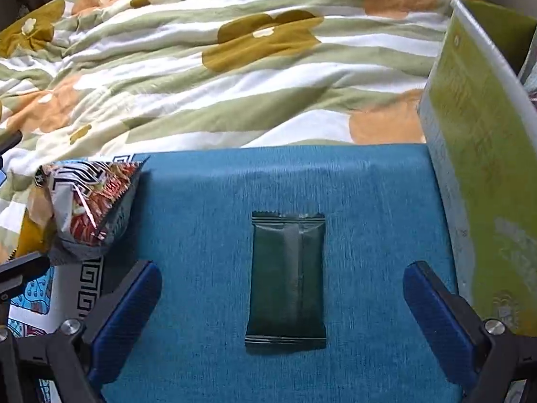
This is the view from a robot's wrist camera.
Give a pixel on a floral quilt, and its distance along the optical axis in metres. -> (207,59), 0.576 metres
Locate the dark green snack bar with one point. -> (285,281)
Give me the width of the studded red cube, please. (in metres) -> This photo doesn't show any studded red cube.
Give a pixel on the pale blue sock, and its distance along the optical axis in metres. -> I'd need a view that shows the pale blue sock, and this one doesn't.
